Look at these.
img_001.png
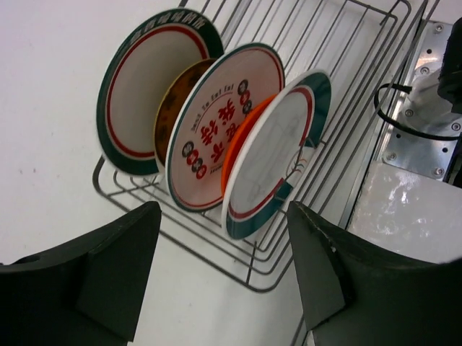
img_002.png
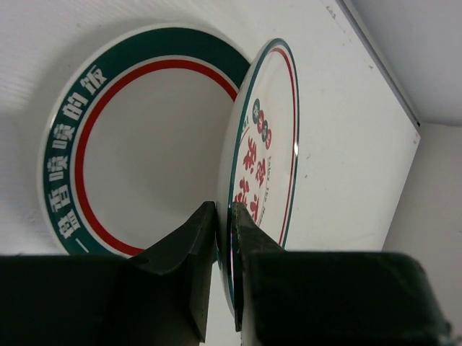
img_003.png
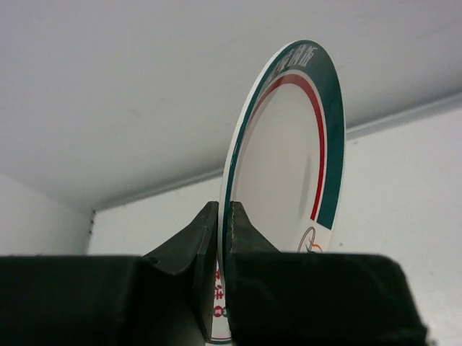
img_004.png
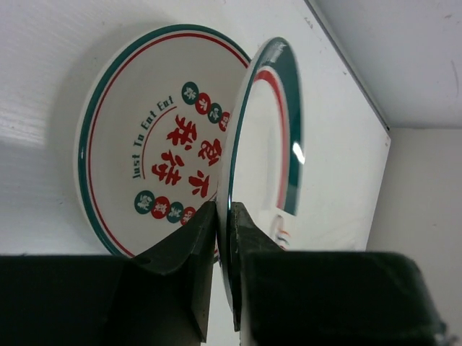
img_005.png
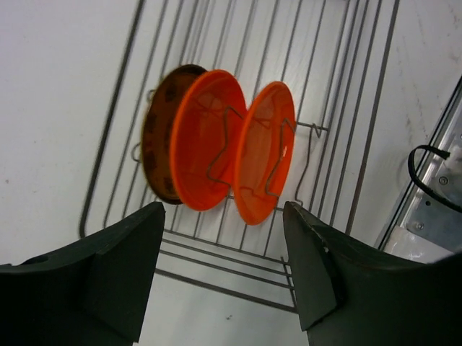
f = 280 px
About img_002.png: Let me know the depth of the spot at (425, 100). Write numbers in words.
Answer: sixty-five centimetres
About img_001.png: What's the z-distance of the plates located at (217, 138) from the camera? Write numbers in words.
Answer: thirty-one centimetres
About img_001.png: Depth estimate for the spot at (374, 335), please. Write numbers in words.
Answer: six centimetres
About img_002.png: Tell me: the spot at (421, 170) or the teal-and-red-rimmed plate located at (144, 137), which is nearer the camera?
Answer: the teal-and-red-rimmed plate located at (144, 137)
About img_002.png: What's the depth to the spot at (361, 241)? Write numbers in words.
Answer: sixty-two centimetres
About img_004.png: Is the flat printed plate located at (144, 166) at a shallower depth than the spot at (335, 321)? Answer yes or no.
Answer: no
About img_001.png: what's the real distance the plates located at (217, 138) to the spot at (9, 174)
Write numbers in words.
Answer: forty centimetres
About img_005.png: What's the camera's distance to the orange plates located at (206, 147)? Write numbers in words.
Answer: twenty-nine centimetres
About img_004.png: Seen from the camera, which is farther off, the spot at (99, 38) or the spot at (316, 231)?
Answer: the spot at (316, 231)
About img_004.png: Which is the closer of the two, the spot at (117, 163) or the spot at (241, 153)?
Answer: the spot at (117, 163)
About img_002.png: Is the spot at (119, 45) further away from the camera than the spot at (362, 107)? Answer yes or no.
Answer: no
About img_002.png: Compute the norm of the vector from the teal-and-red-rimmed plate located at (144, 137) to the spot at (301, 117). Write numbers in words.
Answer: twenty-one centimetres
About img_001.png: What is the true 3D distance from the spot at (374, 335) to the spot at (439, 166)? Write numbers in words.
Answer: thirty-eight centimetres
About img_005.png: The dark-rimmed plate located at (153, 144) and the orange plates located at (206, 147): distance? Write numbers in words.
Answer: five centimetres
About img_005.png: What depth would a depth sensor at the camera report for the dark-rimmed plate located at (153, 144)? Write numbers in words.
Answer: twenty-seven centimetres
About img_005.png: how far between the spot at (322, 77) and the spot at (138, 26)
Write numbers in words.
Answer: twenty-seven centimetres
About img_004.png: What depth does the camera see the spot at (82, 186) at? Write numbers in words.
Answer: sixteen centimetres
